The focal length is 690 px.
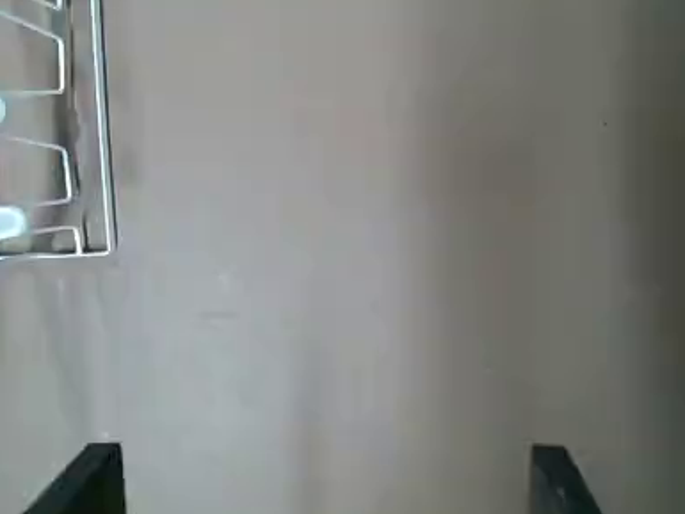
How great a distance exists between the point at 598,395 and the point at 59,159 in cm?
50.1

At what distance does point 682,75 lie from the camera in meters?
0.56

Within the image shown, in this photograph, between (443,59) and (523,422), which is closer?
(443,59)

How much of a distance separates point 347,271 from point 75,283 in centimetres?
23.0

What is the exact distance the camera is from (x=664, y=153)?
1.871 ft

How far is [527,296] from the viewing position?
587mm

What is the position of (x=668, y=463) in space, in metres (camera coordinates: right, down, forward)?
(0.288, 0.183, 0.604)

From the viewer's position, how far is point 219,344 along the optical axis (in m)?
0.60

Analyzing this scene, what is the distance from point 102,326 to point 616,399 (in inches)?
17.64

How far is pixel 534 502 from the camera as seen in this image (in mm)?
138

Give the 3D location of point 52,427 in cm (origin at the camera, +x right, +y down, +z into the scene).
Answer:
(-25.0, 14.7, 60.8)

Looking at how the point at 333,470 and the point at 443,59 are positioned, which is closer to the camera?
the point at 443,59

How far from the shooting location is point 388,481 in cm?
61.0

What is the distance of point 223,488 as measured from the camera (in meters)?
0.61

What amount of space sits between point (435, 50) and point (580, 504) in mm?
497

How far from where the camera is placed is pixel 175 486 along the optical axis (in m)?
0.61

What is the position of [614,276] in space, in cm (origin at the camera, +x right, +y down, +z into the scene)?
(23.3, 1.7, 58.4)

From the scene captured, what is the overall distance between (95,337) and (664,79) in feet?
1.73

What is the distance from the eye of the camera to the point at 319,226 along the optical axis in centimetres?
58.2

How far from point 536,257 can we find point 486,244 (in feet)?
0.14

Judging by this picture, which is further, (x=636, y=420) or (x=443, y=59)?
(x=636, y=420)
